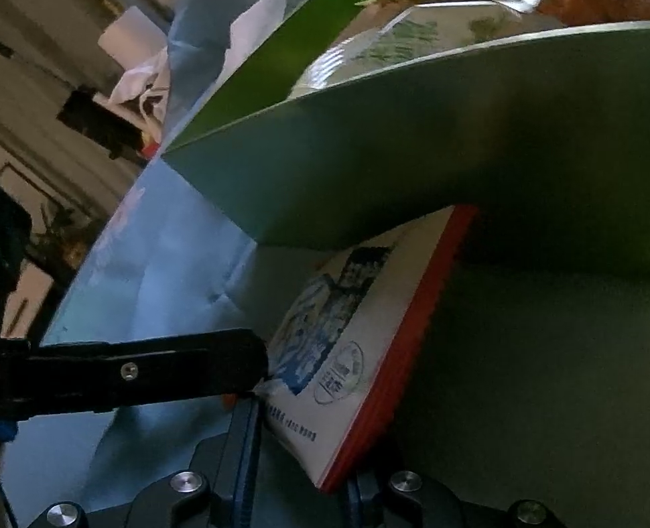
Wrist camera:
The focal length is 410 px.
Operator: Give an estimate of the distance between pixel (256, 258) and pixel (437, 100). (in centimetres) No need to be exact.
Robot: 14 centimeters
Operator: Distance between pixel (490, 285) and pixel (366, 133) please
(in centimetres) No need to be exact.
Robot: 6 centimeters
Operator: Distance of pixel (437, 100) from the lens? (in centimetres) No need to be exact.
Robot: 8 centimeters
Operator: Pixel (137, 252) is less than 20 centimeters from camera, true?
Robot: no
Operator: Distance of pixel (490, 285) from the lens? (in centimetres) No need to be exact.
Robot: 12 centimeters
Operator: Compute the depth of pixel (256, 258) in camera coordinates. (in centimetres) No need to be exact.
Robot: 21 centimeters
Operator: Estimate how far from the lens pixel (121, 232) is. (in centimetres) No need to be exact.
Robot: 38 centimeters
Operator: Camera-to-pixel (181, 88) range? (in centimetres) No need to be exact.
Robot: 62 centimeters
